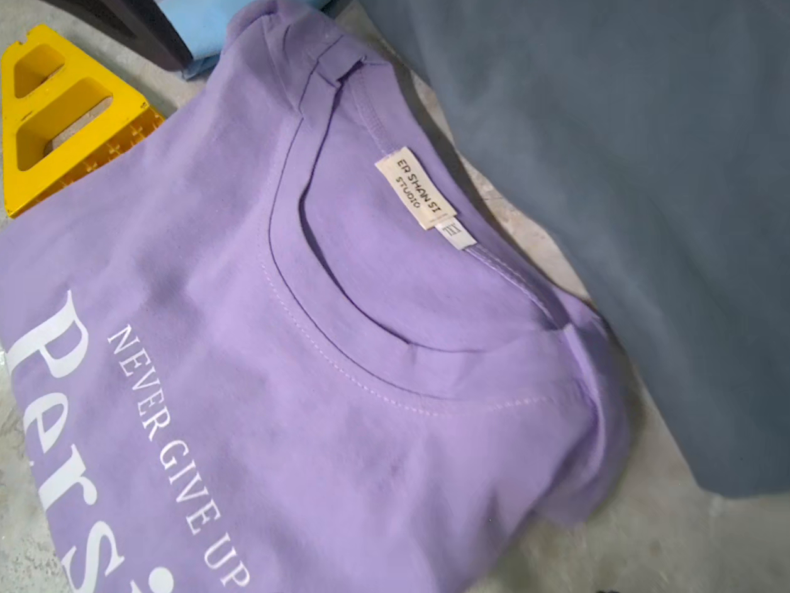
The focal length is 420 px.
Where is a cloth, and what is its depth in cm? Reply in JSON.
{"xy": [311, 395], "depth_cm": 16.8}
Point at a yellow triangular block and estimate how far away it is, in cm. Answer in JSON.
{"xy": [56, 83], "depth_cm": 23.9}
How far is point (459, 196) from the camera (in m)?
0.171
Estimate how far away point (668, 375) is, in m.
0.148
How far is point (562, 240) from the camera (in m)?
0.161
